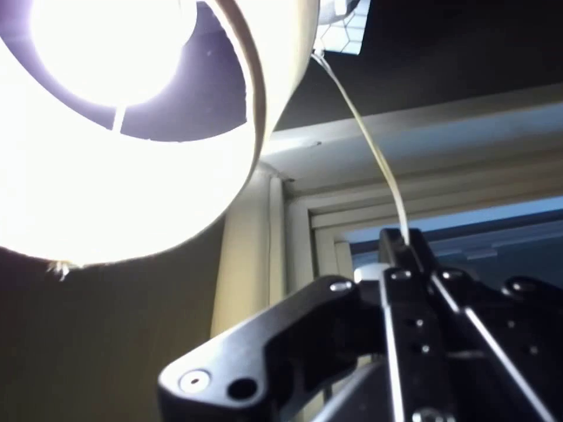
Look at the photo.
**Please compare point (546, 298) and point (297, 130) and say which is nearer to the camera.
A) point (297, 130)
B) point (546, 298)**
B

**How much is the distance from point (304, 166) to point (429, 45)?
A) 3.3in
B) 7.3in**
B

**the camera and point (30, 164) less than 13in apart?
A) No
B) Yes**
B

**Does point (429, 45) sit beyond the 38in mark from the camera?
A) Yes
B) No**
B

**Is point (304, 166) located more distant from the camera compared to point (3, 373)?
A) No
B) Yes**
B

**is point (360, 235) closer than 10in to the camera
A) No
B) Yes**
A

